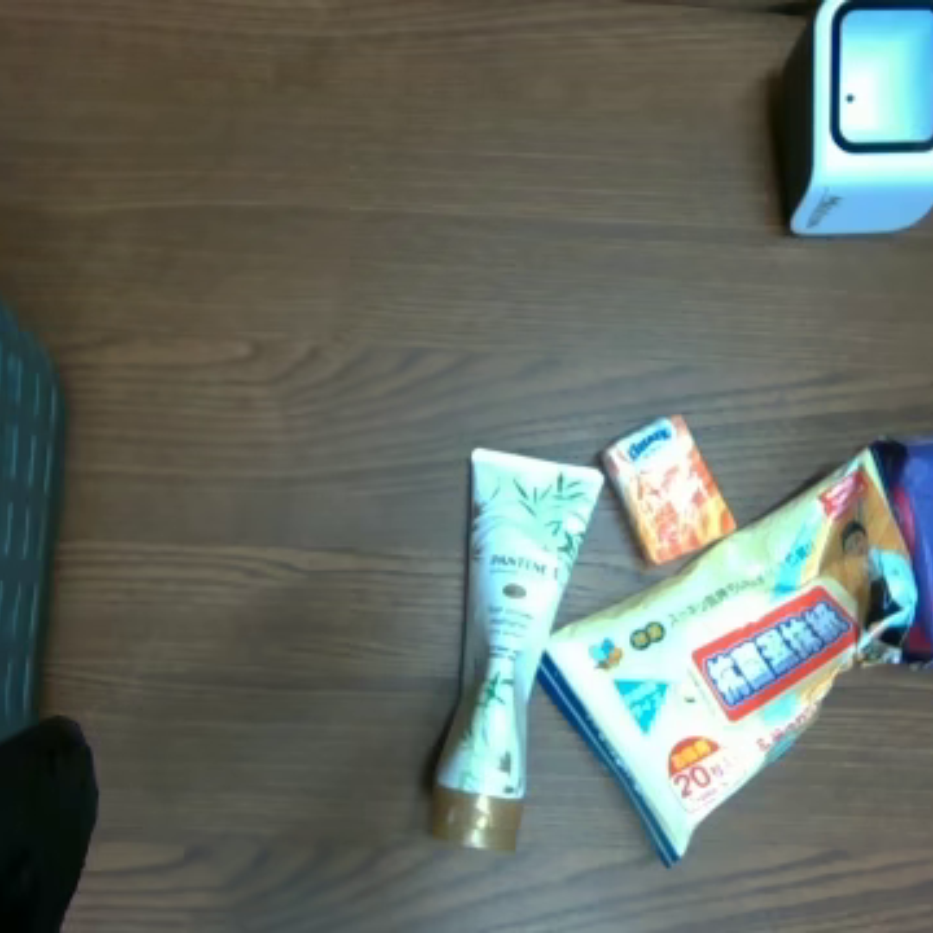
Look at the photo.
How far should the end effector advance along its axis to be level with the orange box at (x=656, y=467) in mm?
364 mm
Is the target, the orange box, left or right of where the fingers are?
right
Which direction and how far sideways to align the fingertips with the white Pantene tube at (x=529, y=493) in mm?
right: 6 mm
If the end effector travels 230 mm straight along where it's pointed, does it stop short of the white Pantene tube? Return a boolean.
true
